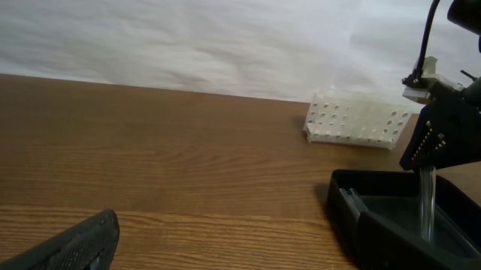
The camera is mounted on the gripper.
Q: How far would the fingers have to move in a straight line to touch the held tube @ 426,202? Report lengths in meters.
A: The fingertips are 0.304 metres from the held tube @ 426,202.
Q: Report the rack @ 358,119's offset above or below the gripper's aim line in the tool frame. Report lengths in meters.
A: The TCP, moving up or down in the end effector's frame to center on the rack @ 358,119, needs to go 0.104 metres down.
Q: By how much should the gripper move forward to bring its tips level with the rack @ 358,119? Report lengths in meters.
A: Looks like 0.365 metres.
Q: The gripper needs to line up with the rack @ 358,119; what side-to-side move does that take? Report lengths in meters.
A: Approximately 0.224 metres to the right.
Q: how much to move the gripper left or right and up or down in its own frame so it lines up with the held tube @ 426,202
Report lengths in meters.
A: The alignment correction needed for the held tube @ 426,202 in the tool frame is 0.225 metres to the right and 0.127 metres down.
